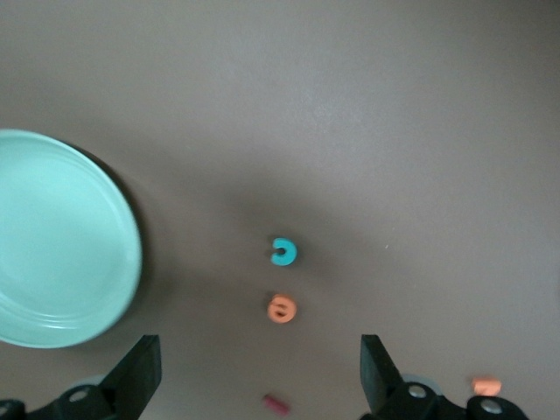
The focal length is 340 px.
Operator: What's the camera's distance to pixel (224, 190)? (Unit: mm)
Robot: 309 mm from the camera.
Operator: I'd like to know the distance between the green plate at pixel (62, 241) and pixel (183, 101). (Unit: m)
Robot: Best guess: 0.176 m.
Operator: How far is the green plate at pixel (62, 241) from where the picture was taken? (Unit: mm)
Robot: 319 mm or so.
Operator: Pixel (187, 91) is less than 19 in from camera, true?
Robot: Yep
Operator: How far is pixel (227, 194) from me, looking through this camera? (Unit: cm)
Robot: Maybe 31.0 cm.
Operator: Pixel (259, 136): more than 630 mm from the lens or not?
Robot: Nope
